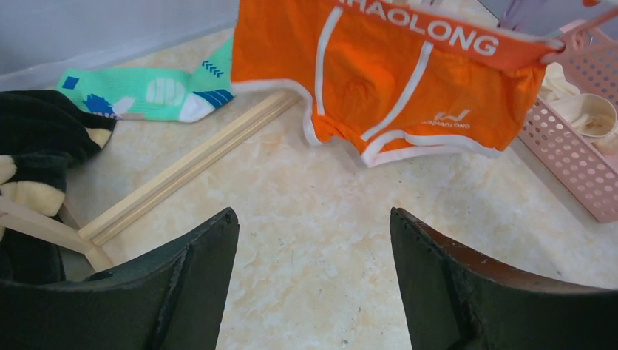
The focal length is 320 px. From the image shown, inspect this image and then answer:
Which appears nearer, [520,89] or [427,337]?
[427,337]

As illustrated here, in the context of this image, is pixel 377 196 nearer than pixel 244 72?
No

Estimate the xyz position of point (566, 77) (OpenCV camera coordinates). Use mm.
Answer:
(486, -184, 588)

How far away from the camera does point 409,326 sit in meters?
0.12

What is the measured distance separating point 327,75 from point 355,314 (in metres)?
0.29

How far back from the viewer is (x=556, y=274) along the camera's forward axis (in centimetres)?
43.4

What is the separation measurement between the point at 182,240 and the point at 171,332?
0.103 ft

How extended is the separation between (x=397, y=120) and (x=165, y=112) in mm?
340

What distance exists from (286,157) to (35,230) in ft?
0.97

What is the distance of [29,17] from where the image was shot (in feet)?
1.46

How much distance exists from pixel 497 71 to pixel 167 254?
32.6 cm

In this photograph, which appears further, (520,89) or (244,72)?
(244,72)

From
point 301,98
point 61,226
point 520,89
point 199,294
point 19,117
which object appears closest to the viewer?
point 199,294

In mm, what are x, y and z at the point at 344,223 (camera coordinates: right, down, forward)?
(50, 67, 444)

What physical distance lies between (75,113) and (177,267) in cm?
48.4

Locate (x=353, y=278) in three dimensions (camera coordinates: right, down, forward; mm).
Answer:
(58, 134, 414)

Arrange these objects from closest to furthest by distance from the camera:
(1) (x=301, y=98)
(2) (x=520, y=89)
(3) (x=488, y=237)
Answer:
(2) (x=520, y=89) < (3) (x=488, y=237) < (1) (x=301, y=98)

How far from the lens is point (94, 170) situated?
1.479 ft

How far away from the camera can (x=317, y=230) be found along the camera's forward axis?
43.7cm

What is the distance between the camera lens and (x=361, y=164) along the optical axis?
0.48m

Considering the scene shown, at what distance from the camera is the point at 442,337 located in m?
0.09

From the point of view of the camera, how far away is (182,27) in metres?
0.56

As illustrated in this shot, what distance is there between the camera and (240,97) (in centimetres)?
51.9
